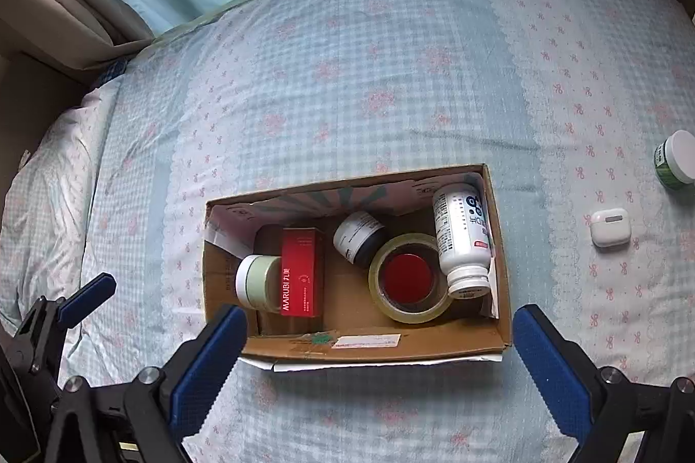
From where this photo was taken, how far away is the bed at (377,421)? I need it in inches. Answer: about 12.8 inches
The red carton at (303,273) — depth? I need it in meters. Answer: about 0.348 meters
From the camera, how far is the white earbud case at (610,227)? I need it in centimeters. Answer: about 29.1 centimeters
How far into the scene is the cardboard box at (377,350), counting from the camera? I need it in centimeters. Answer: about 26.9 centimeters
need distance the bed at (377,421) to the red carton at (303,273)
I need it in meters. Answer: about 0.205 meters
